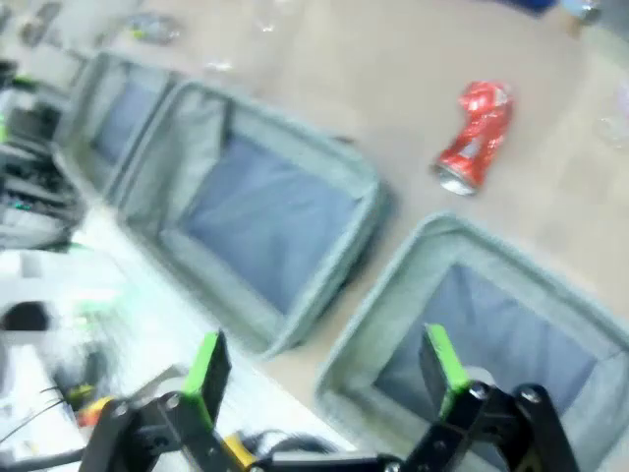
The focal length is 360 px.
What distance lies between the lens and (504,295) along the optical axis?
0.321 m

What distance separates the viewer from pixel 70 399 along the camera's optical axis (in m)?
0.743

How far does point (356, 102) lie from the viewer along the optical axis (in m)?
0.419

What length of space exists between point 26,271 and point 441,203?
76.8 centimetres

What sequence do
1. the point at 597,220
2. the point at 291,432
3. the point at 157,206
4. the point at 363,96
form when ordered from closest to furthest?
the point at 597,220
the point at 363,96
the point at 157,206
the point at 291,432

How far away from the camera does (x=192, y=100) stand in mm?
421

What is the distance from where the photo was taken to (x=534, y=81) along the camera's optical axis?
33.9cm

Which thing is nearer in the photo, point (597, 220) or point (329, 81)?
point (597, 220)

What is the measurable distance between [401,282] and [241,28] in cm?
47.4

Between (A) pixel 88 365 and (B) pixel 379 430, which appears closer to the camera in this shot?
(B) pixel 379 430

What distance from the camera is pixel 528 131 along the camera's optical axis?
33.9 cm

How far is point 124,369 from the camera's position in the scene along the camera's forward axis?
702mm

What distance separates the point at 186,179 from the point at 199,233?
0.079 metres

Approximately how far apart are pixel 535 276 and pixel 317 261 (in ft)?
0.779

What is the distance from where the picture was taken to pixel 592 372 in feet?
0.894

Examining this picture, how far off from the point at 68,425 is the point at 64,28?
1983 mm

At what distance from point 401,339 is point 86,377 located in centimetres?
83.2

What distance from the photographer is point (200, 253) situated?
469 mm

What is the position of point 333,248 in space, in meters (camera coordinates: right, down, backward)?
(0.022, 0.006, -0.403)

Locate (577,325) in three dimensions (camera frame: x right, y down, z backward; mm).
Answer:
(268, 84, -285)

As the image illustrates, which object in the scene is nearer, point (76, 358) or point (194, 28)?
point (194, 28)

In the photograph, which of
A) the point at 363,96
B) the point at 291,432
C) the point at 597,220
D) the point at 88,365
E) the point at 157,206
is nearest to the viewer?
the point at 597,220

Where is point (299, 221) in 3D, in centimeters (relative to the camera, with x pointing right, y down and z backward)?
(-1.8, -2.5, -42.3)
